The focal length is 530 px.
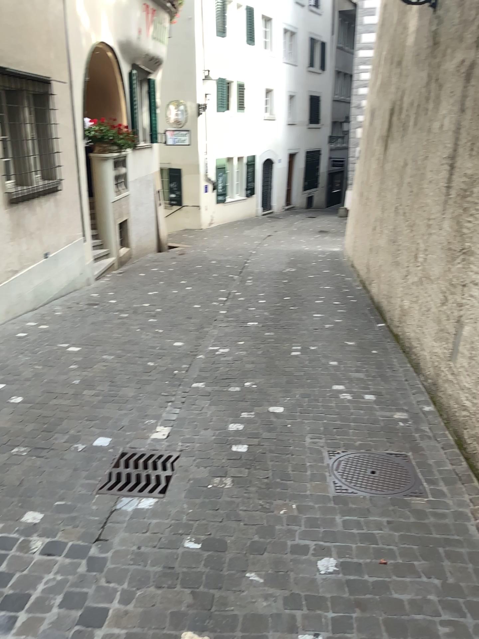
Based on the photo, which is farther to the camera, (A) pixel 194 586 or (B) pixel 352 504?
(B) pixel 352 504

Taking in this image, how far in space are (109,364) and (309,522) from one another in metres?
2.72

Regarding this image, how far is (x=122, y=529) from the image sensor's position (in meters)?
2.49

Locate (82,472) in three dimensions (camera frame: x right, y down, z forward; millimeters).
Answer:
(-880, 897, 2988)

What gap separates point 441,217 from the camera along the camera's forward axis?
381 cm

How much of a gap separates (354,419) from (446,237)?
1.42 m

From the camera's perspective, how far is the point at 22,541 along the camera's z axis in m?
2.37

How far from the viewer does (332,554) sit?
7.60ft

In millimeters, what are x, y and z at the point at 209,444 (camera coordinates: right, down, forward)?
(-183, 833, 3355)

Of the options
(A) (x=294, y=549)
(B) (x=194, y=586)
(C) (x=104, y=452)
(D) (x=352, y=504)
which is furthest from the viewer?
(C) (x=104, y=452)

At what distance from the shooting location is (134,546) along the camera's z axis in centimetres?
236

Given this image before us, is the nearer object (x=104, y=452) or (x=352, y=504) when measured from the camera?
(x=352, y=504)

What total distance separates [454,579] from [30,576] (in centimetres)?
173

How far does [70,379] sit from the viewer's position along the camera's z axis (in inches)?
172

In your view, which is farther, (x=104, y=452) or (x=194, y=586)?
(x=104, y=452)

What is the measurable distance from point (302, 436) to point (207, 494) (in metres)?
0.89

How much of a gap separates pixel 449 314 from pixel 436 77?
2.04 metres

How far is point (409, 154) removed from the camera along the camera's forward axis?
489 centimetres

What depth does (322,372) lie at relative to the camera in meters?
4.64

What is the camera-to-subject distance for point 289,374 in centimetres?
459

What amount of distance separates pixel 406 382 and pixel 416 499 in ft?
5.55

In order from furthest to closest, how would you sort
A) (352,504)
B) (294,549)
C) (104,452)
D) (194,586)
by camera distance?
(104,452) → (352,504) → (294,549) → (194,586)

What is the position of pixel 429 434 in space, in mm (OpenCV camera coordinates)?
(1243, 794, 3459)
